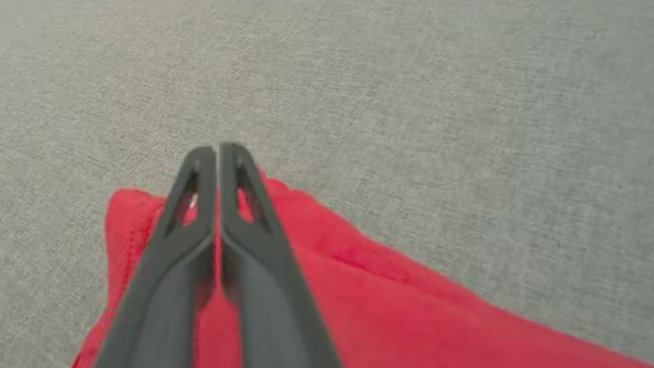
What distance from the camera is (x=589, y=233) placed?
0.19m

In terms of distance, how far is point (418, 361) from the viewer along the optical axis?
0.14 m

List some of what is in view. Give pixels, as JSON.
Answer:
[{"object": "garment", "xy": [443, 365]}]

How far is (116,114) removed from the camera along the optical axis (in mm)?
264

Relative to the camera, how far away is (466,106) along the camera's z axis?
23.9 centimetres

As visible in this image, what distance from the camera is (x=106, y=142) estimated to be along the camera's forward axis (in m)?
0.25

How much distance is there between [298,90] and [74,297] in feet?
0.47

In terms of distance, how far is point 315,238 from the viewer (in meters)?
0.17

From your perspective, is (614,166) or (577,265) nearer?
(577,265)

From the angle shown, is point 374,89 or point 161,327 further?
point 374,89

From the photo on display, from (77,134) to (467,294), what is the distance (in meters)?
0.20

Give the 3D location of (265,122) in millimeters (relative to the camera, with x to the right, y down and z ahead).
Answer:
(-29, -30, 246)

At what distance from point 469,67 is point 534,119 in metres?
0.04

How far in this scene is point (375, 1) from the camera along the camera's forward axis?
31.4cm

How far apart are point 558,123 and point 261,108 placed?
126 mm

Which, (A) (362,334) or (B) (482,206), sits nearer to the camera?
(A) (362,334)

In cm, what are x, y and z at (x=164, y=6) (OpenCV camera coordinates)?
(-11.6, -13.0, 34.3)

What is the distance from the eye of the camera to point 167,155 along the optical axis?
9.40 inches
